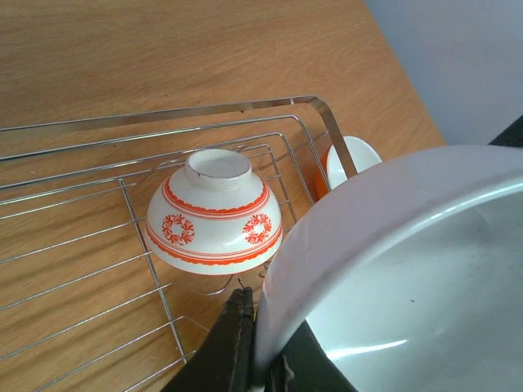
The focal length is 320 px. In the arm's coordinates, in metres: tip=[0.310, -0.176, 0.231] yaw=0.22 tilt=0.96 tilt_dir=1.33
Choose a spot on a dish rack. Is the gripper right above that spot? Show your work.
Dish rack: at (86, 322)
Spot straight below the gripper: (121, 310)
Error right in the picture ≈ -0.026 m
Error up in the picture ≈ -0.010 m
Picture right, in the arm's axes = (cos(yaw), sin(yaw)) = (cos(0.22), sin(0.22)) = (0.976, 0.218)
Picture up, in the arm's axes = (-sin(yaw), cos(yaw)) = (-0.218, 0.976)
Move = error right × picture right + error up × picture up = -0.026 × (0.976, 0.218) + (-0.010) × (-0.218, 0.976) = (-0.023, -0.015) m
Target = tip + move = (0.310, -0.176) + (-0.023, -0.015) = (0.287, -0.191) m
Distance to move = √((-0.023)² + (-0.015)²) = 0.027 m
Lined up (within 0.02 m)? 0.027 ≥ 0.02, so no
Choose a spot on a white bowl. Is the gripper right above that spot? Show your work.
White bowl: at (213, 224)
Spot straight below the gripper: (121, 310)
Error right in the picture ≈ 0.030 m
Error up in the picture ≈ 0.056 m
Picture right, in the arm's axes = (cos(yaw), sin(yaw)) = (cos(0.22), sin(0.22)) = (0.976, 0.218)
Picture up, in the arm's axes = (-sin(yaw), cos(yaw)) = (-0.218, 0.976)
Move = error right × picture right + error up × picture up = 0.030 × (0.976, 0.218) + 0.056 × (-0.218, 0.976) = (0.017, 0.061) m
Target = tip + move = (0.310, -0.176) + (0.017, 0.061) = (0.327, -0.115) m
Distance to move = √(0.017² + 0.061²) = 0.063 m
Lined up (within 0.02 m)? 0.063 ≥ 0.02, so no
